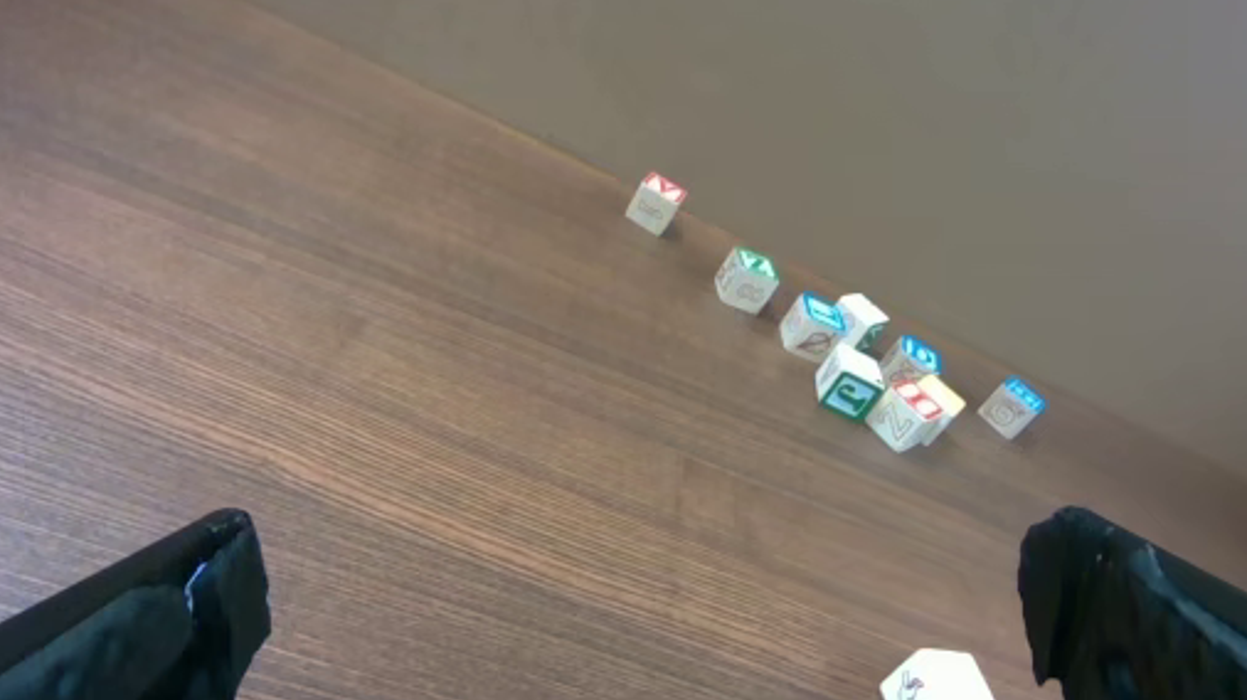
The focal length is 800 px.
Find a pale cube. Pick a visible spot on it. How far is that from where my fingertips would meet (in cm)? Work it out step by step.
Where the fingertips would meet: at (651, 551), depth ≈ 9.5 cm
Pale cube: at (812, 324), depth ≈ 52.0 cm
Ahead = object depth − fingertip depth = 52.0 − 9.5 = 42.5 cm
Right of the fingertips ≈ 9.9 cm
Down from the fingertips ≈ 0.2 cm
Distance = √(ahead² + right² + down²) = √(42.5² + 9.9² + 0.2²) = 43.6 cm
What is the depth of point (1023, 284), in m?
0.657
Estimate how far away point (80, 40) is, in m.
0.434
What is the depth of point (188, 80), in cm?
45.3
